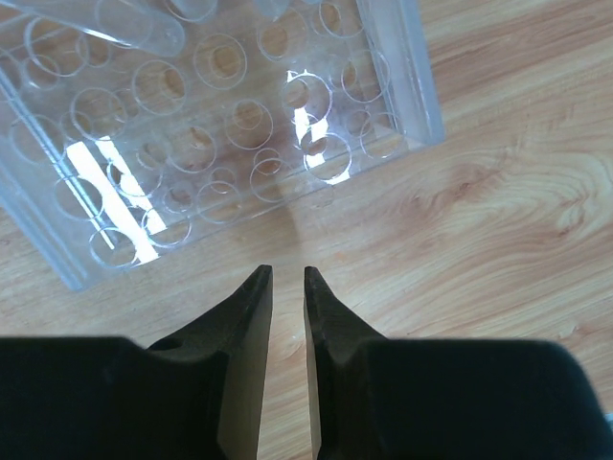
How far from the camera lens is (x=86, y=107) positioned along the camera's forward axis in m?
0.133

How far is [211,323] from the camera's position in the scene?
8.9 cm

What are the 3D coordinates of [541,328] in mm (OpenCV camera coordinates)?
(135, 57, 209)

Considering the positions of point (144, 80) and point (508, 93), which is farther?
point (508, 93)

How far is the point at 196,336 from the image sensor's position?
8.0cm

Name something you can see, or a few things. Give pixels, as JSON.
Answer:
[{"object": "clear plastic rack", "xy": [211, 125]}]

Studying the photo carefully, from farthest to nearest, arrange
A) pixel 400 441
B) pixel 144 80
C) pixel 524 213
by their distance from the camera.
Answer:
pixel 524 213
pixel 144 80
pixel 400 441

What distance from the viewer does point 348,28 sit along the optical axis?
0.443 ft

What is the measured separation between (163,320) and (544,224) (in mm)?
189

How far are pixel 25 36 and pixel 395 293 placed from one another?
17.9 centimetres

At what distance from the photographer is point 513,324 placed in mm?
205

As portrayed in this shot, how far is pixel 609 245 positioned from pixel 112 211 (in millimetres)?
241

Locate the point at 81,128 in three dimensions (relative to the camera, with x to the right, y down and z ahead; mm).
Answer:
(-82, -36, 136)

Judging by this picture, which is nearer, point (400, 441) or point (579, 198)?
point (400, 441)

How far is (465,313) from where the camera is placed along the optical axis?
0.196m

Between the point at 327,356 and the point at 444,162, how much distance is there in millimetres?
122

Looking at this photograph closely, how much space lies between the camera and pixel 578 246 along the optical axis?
0.622 ft

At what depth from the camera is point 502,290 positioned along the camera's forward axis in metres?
0.194
